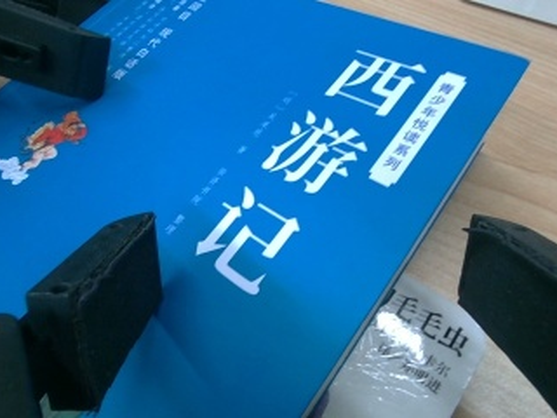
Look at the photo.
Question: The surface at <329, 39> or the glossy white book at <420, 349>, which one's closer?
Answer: The glossy white book at <420, 349>

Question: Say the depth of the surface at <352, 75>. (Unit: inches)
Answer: 4.9 inches

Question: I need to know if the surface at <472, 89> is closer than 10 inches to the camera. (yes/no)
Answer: Yes

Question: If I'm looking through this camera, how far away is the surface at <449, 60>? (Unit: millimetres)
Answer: 121 millimetres

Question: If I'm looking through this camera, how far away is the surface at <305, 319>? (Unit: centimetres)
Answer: 9.0 centimetres

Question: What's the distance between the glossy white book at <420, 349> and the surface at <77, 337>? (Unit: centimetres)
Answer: 9.5 centimetres

